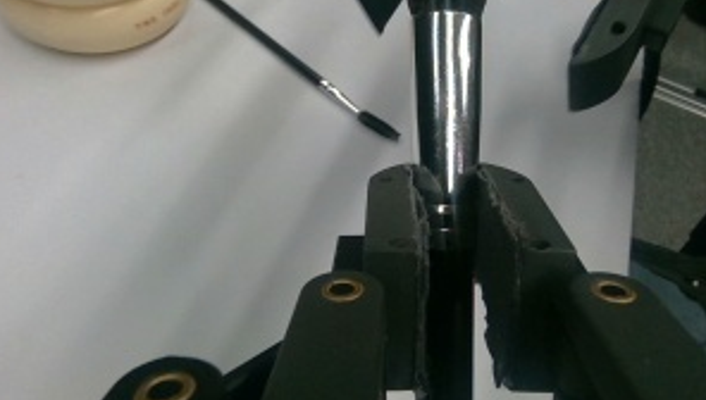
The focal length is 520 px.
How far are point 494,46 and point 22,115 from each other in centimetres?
27.8

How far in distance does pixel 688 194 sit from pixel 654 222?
5.38 inches

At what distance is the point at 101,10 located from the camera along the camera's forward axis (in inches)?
10.69

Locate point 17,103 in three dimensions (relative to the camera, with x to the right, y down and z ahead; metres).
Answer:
(-0.170, -0.050, 0.278)

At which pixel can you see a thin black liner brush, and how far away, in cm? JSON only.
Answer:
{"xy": [294, 65], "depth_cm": 30.9}

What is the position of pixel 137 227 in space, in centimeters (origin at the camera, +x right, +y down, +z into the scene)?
(-9.9, 1.2, 25.0)

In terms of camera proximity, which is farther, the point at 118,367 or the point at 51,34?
the point at 51,34

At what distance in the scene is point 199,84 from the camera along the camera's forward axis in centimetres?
29.7

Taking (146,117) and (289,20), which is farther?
(289,20)

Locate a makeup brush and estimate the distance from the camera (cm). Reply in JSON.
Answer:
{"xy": [444, 34], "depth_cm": 8.8}

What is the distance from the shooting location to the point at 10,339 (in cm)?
22.1

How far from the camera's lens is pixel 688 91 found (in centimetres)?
128.2

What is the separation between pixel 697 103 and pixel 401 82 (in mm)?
1298

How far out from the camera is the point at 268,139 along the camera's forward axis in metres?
0.283

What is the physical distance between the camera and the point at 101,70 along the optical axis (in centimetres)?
29.5

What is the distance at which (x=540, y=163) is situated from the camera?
296 millimetres

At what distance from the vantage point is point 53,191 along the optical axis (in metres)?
0.255

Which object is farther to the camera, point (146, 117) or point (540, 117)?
point (540, 117)

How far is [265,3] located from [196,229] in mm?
165
